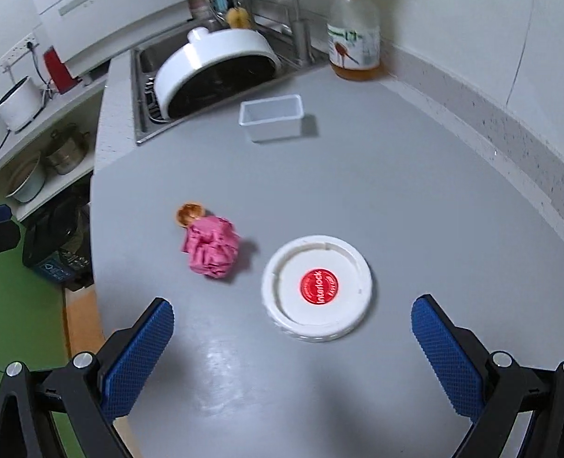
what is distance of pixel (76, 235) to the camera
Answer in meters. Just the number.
1.042
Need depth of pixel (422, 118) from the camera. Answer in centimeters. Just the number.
35.7
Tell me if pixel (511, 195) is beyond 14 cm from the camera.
yes
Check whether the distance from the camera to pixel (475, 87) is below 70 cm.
yes
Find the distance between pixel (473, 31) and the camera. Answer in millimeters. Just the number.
239
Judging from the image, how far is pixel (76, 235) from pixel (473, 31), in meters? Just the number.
1.448
